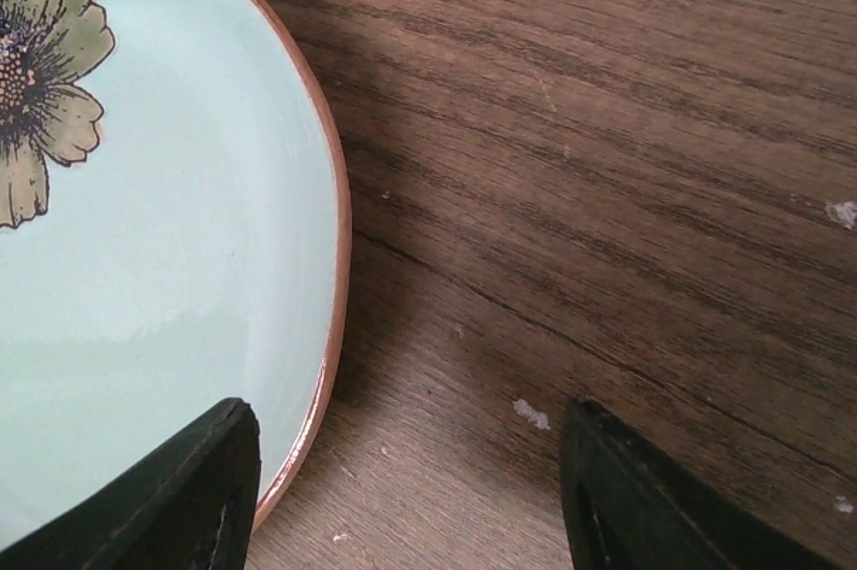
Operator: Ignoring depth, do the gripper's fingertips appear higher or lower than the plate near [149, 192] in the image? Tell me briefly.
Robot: In the image, the gripper's fingertips appear lower than the plate near [149, 192].
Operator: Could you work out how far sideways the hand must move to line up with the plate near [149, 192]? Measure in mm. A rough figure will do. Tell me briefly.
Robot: 79 mm to the left.
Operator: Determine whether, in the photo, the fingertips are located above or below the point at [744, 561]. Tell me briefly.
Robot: In the photo, the fingertips are above the point at [744, 561].
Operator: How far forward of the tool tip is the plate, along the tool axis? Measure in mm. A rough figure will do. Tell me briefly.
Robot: 85 mm.
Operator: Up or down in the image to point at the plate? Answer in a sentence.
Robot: The answer is up.
